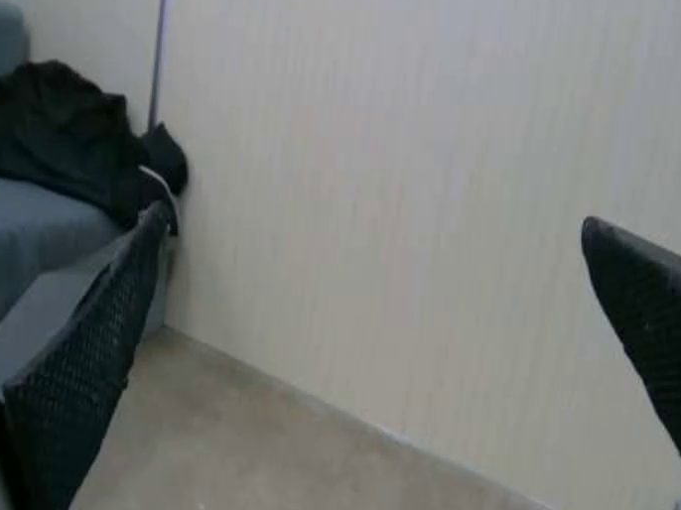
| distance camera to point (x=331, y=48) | 41.9 in |
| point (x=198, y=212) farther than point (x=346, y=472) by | 9.4 in |
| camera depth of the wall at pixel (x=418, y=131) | 40.3 in |
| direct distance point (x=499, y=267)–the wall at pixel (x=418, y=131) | 10.6 in |
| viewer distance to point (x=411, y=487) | 38.8 in |
